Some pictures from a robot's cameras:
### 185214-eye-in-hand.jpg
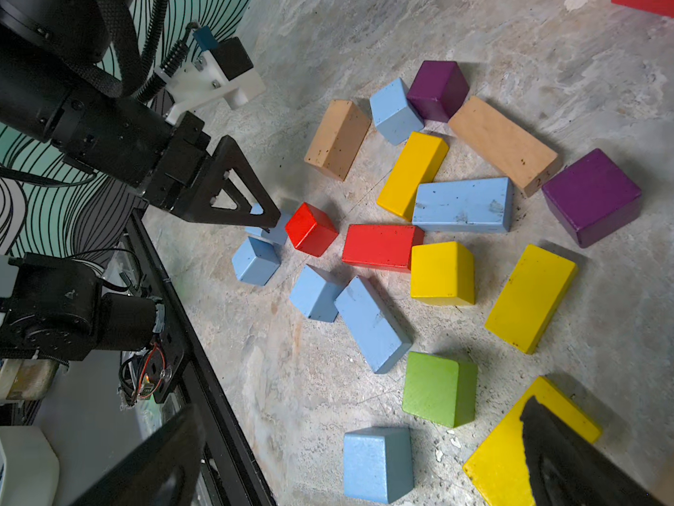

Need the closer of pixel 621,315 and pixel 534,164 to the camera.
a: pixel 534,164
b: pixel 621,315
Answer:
b
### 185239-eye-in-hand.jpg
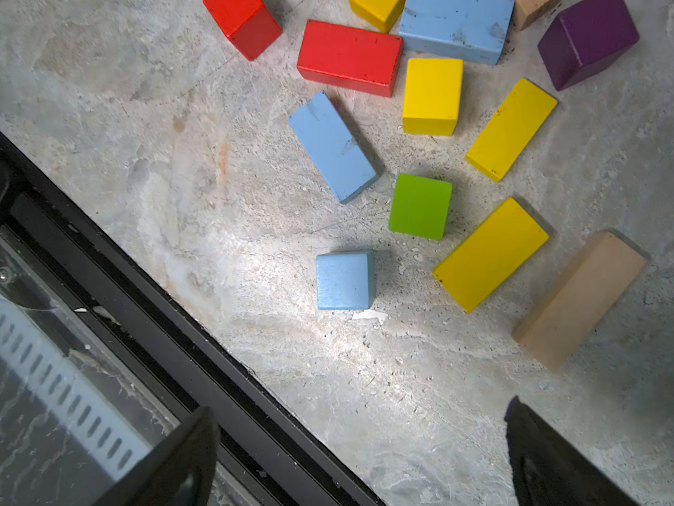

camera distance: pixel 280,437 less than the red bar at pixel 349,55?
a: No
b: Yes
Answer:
a
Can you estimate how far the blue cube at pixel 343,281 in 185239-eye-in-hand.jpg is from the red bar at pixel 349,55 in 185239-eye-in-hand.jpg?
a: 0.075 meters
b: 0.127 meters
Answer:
b
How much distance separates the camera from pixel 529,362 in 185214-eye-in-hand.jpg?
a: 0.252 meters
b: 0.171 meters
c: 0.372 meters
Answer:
b
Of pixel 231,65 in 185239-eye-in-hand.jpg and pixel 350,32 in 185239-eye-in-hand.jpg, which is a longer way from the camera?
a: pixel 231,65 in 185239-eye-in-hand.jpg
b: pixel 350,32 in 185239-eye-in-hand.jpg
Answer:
a
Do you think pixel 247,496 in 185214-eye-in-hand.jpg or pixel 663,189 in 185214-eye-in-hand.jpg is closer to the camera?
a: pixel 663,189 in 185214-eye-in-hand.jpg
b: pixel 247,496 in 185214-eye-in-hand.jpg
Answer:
a
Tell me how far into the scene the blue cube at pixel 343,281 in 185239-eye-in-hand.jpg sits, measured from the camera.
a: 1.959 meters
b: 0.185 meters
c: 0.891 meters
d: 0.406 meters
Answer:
b
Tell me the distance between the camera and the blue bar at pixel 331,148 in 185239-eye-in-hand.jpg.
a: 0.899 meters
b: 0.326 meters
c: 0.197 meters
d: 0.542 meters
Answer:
c
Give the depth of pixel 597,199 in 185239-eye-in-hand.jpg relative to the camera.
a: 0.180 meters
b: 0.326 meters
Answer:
a
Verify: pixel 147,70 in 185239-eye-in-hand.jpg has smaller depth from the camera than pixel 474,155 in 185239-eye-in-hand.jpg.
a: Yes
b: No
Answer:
b
